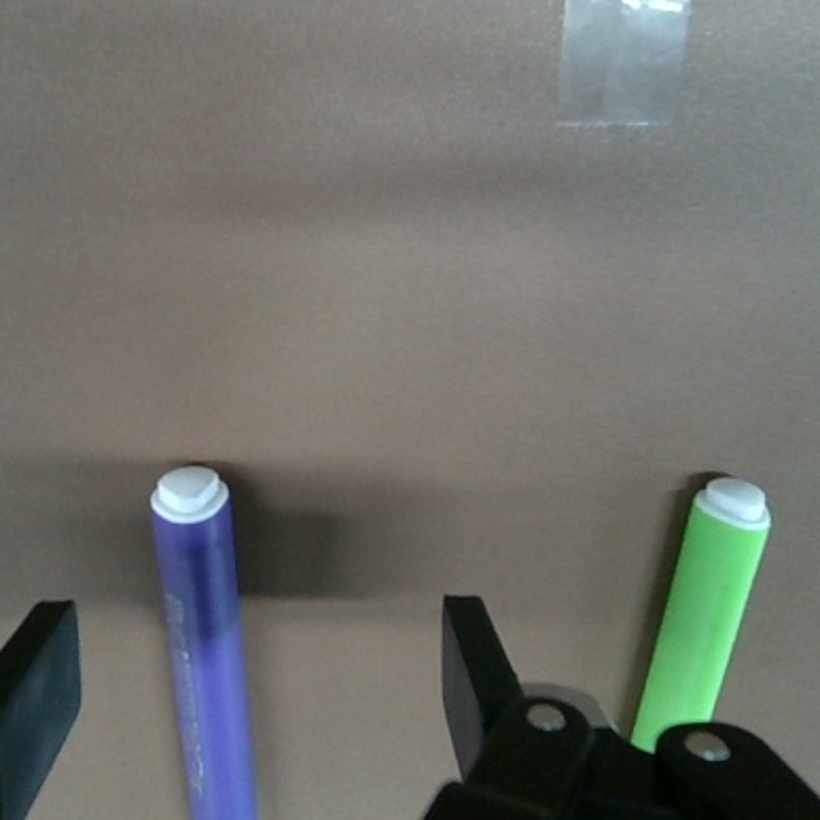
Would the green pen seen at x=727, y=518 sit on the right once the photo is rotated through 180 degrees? no
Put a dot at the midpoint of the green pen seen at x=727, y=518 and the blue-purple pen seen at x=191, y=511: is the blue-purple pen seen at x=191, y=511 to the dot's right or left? left
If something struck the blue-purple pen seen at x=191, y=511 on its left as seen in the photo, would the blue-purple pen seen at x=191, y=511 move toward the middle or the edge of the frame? the middle
